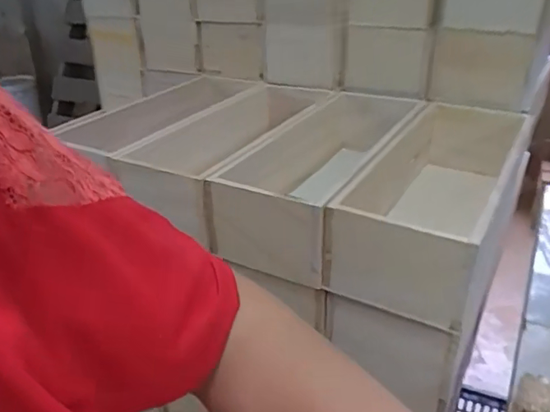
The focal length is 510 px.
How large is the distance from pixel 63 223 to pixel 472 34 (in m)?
0.610

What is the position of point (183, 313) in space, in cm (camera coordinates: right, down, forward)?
(-4.7, 5.6, 25.7)

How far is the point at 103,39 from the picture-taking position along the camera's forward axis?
94.5cm

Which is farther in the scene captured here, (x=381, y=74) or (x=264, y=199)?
(x=381, y=74)

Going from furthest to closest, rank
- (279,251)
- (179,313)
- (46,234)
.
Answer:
(279,251), (179,313), (46,234)

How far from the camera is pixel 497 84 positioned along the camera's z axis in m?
0.704

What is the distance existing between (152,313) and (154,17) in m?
0.760

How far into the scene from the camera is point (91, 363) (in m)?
0.220

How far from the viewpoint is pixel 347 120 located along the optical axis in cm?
74.0

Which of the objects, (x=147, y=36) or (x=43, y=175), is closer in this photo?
(x=43, y=175)

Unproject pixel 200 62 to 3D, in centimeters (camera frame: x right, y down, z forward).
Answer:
(-13.1, -25.1, 88.4)

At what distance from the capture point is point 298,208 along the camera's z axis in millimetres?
451

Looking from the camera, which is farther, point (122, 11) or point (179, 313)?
point (122, 11)

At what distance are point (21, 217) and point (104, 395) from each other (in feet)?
0.316

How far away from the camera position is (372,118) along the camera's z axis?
0.750 meters

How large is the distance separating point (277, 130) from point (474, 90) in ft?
0.981

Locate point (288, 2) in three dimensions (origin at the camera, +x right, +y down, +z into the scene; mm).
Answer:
(19, -310, 781)

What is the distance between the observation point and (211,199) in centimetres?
49.7

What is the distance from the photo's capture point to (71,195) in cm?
21.2

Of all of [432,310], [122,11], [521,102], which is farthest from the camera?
[122,11]

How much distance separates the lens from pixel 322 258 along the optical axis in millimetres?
470

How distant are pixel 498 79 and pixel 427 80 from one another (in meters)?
0.089

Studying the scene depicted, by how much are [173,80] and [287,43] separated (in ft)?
0.762
